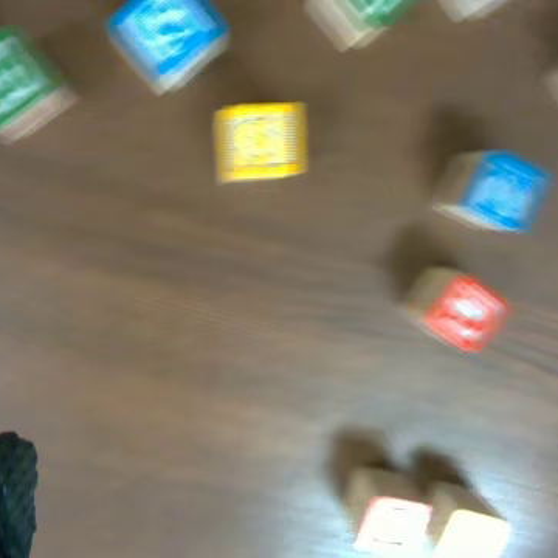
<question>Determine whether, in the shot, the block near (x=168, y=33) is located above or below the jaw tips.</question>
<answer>In the shot, the block near (x=168, y=33) is above the jaw tips.</answer>
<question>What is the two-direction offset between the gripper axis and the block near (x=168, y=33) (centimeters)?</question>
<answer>Move 4.7 cm to the left and 7.3 cm up.</answer>
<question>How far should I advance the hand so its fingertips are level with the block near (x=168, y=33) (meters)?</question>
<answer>It's 0.159 m.</answer>
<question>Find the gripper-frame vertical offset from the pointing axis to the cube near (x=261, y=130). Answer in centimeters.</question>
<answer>The gripper's vertical error to the cube near (x=261, y=130), expressed in its own frame, is 3.4 cm up.</answer>
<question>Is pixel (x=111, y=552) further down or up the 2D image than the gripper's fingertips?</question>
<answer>In the 2D image, pixel (x=111, y=552) appears further down.</answer>
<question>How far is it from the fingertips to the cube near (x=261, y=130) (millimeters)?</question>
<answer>Around 158 mm to the cube near (x=261, y=130).</answer>
